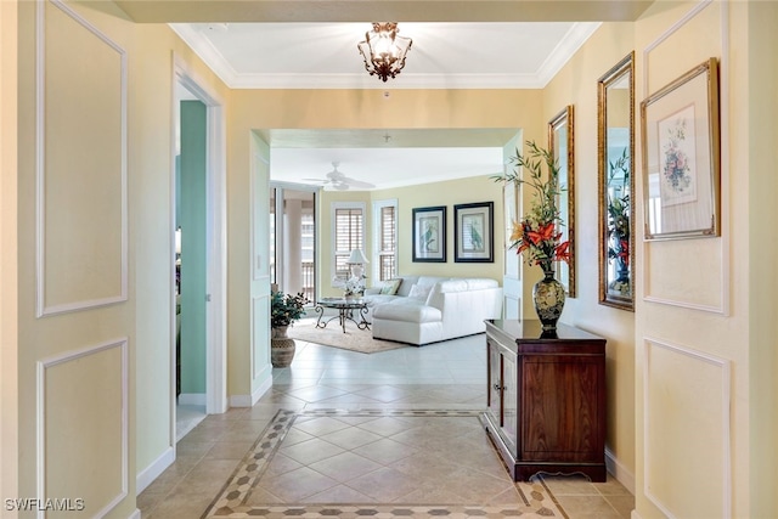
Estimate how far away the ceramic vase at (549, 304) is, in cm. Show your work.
Opposite edges: (549, 270), (549, 338)
Physical size: about 39.7 cm
Size in pixels = 338 - 270 = 68 px
Focal length: about 450 px
Distance from the camera = focal length * physical size / size in pixels = 450 * 39.7 / 68 = 262.7 cm
